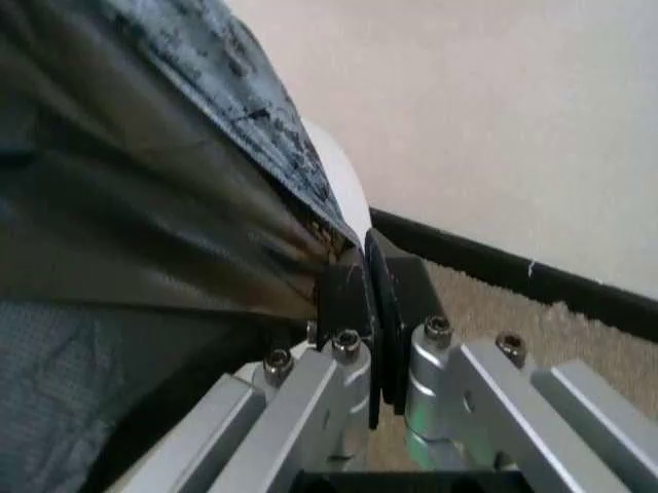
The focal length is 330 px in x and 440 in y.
Determine whether pixel (617, 137) is positioned farther from the camera than pixel (626, 329). Reply YES or NO.

NO

pixel (538, 112) or pixel (288, 38) nearer to camera

pixel (538, 112)

So which is further, pixel (490, 224) or pixel (370, 35)?

pixel (490, 224)

What is the depth value of pixel (546, 341) (centimetres)? Leave out the unit.

45.0

